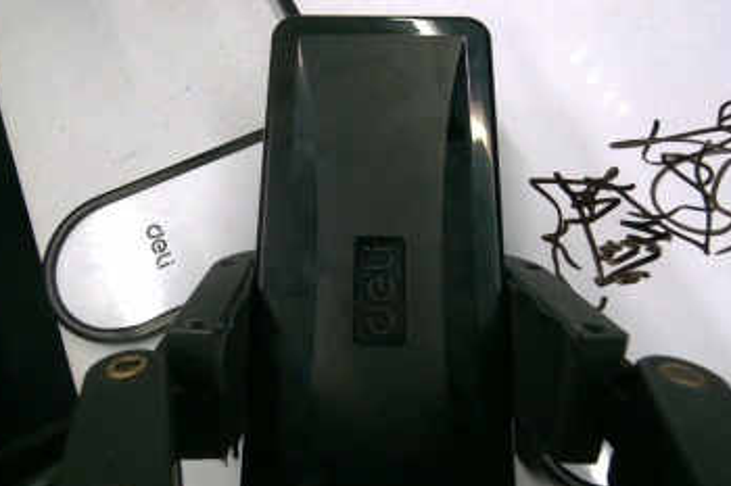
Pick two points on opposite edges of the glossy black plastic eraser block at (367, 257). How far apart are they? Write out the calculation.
True size ~ 4.1 cm
Edge pixels: (260, 257), (500, 257)
Size in pixels = 500 - 260 = 240 px
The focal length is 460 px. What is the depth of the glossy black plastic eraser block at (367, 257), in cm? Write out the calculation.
Distance from the camera = focal length * true size / size in pixels = 460 * 4.1 / 240 = 7.9 cm
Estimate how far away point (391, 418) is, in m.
0.070
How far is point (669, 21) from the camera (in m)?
0.142
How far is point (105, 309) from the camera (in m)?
0.116
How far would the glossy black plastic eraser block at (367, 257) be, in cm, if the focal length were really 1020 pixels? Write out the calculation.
Distance from the camera = focal length * true size / size in pixels = 1020 * 4.1 / 240 = 17.4 cm
